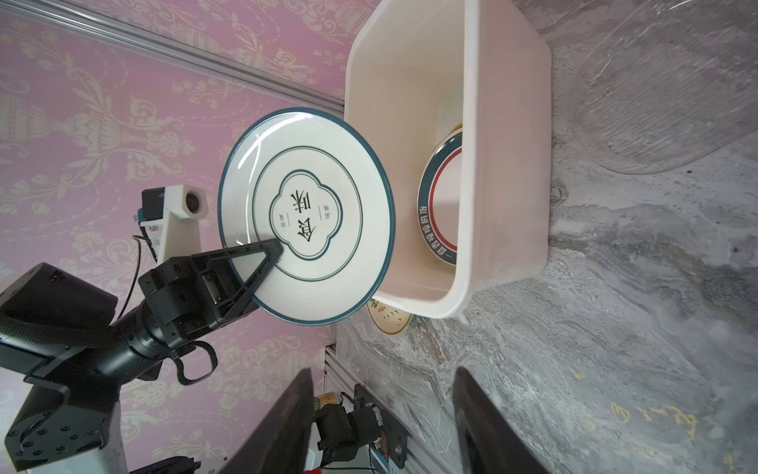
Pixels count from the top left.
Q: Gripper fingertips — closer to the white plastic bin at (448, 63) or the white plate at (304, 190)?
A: white plate
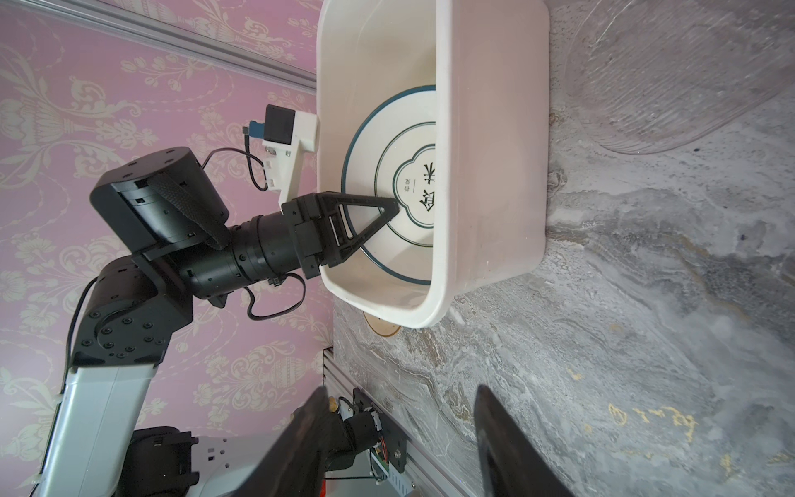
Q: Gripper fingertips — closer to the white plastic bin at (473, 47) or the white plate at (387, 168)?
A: white plastic bin
